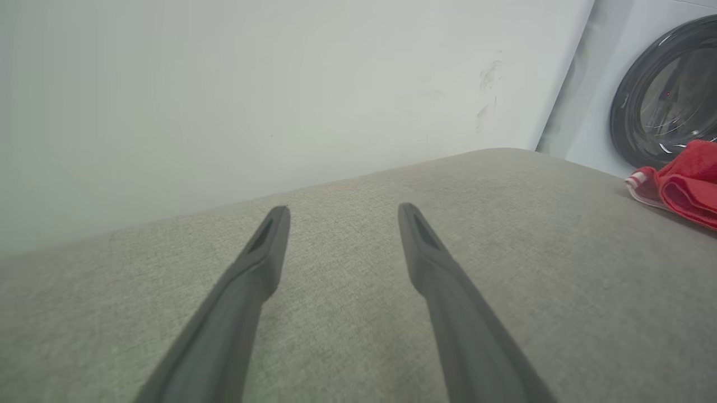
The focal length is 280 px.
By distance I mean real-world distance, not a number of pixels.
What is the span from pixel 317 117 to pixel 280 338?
333 millimetres

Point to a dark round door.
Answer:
(666, 95)

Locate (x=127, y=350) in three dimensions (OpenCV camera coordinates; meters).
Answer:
(-0.096, 0.067, 0.111)

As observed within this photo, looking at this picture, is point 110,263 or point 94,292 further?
point 110,263

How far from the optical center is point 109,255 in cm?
16.7

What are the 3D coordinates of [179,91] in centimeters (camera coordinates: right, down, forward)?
(-19.9, -11.3, 30.4)

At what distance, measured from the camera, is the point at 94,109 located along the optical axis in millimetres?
267

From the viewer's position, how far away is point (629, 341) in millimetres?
133

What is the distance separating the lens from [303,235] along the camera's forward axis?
19.5 cm

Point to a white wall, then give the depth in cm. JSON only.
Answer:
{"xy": [224, 84], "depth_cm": 32.5}

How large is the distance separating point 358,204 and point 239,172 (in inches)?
8.56

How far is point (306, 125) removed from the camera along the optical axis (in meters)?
0.401

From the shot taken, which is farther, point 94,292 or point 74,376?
point 94,292

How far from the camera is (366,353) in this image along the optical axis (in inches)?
4.66

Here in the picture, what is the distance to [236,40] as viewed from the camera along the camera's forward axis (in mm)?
309

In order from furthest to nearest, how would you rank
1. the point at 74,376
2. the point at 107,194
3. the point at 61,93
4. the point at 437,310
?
the point at 107,194
the point at 61,93
the point at 74,376
the point at 437,310

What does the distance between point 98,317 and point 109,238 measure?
8.2 cm

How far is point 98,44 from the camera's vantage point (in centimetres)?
24.9

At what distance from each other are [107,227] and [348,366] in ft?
1.148
